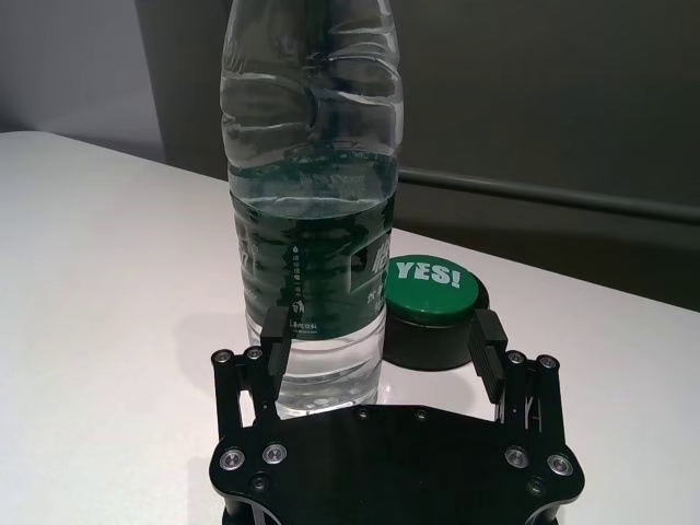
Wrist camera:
**Question:** How far back from the lens is the surface at x=412, y=269?
**Answer:** 27.6 cm.

**Question:** How far back from the lens is the surface at x=244, y=324?
**Answer:** 28.4 cm.

**Question:** How far are the surface at x=78, y=342 and the surface at x=79, y=91 from each other?
**Answer:** 45.5 cm.

**Question:** What is the distance between the camera and the surface at x=115, y=248?
**Answer:** 35.7 cm.

**Question:** Where along the depth axis is the surface at x=78, y=342, counting from the camera?
**Answer:** 26.2 cm.

**Question:** Which sits further from the lens, the surface at x=119, y=404 or the surface at x=79, y=91?
**Answer:** The surface at x=79, y=91.

**Question:** Find the depth of the surface at x=133, y=81.
**Answer:** 52.4 cm.

